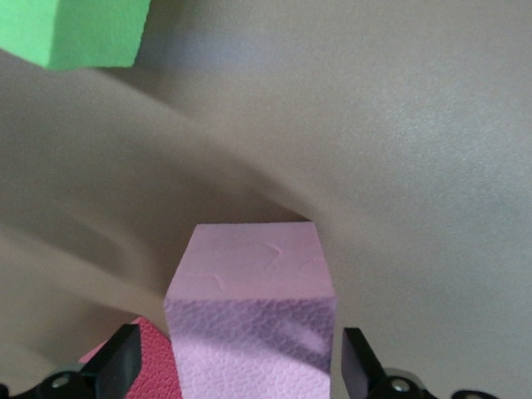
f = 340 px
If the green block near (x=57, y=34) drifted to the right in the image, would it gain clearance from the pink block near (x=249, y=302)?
no

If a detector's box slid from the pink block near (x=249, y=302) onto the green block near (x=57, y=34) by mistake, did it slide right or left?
left

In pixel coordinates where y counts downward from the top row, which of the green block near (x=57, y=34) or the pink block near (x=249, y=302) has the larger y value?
the pink block

